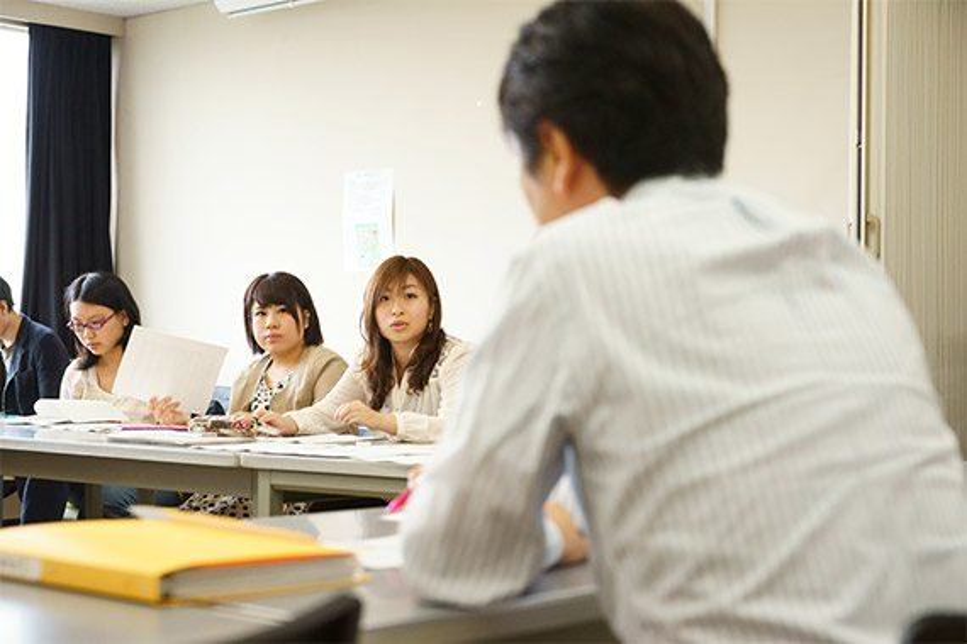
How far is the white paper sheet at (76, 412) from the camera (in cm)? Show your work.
Opposite edges: (34, 409), (123, 412)
Real span ≈ 30.3 cm
Span in pixels = √((123 − 34)² + (412 − 409)²) = 89 px
Focal length ≈ 1130 px
Depth = focal length × real span / span in pixels = 1130 × 30.3 / 89 = 384.7 cm
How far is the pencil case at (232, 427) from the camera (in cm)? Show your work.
Opposite edges: (188, 427), (272, 427)
Real span ≈ 25.3 cm
Span in pixels = 272 − 188 = 84 px
Depth = focal length × real span / span in pixels = 1130 × 25.3 / 84 = 340.3 cm
